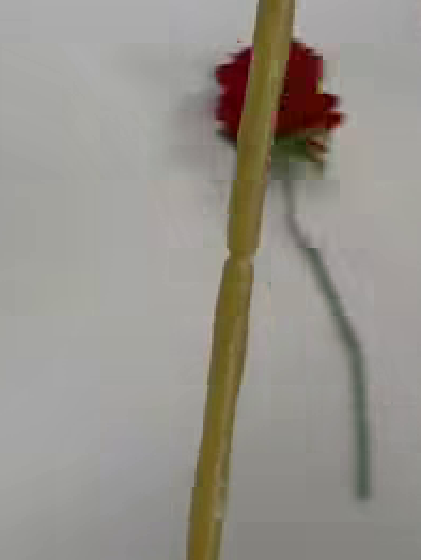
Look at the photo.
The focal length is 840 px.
Operator: Pixel (287, 541) further away than pixel (266, 272)?
A) No
B) Yes
Robot: A
Operator: Which has the larger distance to the camera, pixel (180, 531) or pixel (39, 129)?
A) pixel (180, 531)
B) pixel (39, 129)
Robot: B
Operator: Tell me the distance from the viewpoint to pixel (298, 259).
A) 139 mm
B) 562 mm
C) 280 mm
Robot: B
